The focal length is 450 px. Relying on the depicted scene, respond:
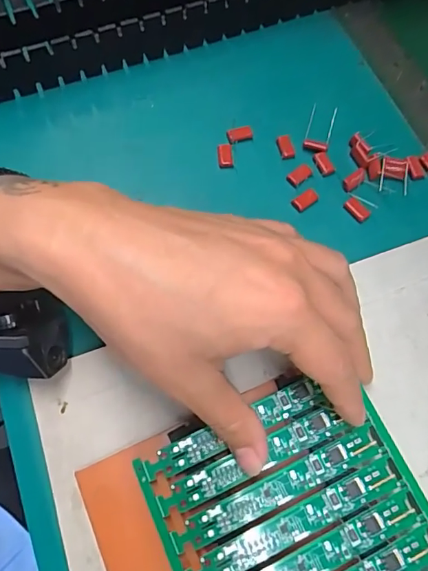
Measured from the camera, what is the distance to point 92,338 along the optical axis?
248 mm

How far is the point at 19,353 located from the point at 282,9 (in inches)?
12.07

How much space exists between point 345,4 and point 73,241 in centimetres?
31.8

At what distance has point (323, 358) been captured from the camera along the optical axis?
0.188 meters

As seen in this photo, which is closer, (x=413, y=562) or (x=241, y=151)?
(x=413, y=562)

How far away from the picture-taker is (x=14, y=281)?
0.676ft

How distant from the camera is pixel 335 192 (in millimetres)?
295

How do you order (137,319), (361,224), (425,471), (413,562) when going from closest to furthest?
(137,319), (413,562), (425,471), (361,224)

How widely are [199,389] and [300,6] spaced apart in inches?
12.09

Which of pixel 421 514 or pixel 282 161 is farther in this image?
pixel 282 161

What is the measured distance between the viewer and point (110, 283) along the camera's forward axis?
0.548 feet

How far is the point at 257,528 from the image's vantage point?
212 mm

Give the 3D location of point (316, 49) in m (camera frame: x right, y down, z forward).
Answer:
(0.078, -0.179, 0.343)

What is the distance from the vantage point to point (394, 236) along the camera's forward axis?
11.05 inches

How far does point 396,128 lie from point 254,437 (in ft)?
0.760

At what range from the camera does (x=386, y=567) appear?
207 millimetres

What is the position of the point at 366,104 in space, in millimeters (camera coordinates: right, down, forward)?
(106, -126, 315)

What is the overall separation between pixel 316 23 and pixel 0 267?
30.8cm

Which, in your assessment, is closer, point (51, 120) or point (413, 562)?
point (413, 562)

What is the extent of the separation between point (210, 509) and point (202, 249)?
0.125 meters

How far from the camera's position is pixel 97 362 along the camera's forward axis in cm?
24.9

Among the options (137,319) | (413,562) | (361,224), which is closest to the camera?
(137,319)

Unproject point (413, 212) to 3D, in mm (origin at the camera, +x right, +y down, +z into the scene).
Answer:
(126, -46, 285)
